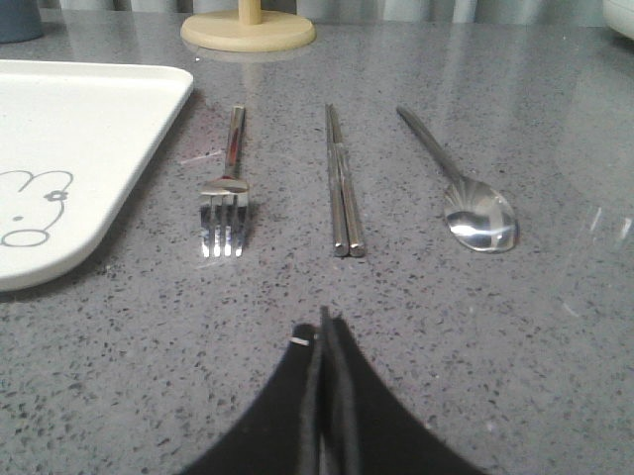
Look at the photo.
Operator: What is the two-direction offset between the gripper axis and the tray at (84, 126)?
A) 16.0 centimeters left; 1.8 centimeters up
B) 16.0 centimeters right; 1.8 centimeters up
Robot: A
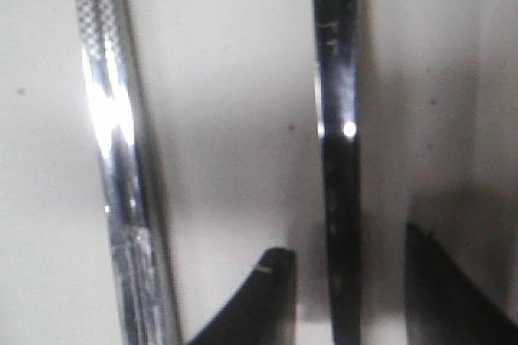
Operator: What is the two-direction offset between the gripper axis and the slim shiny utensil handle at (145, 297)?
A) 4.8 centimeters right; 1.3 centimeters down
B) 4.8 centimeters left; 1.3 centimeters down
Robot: B
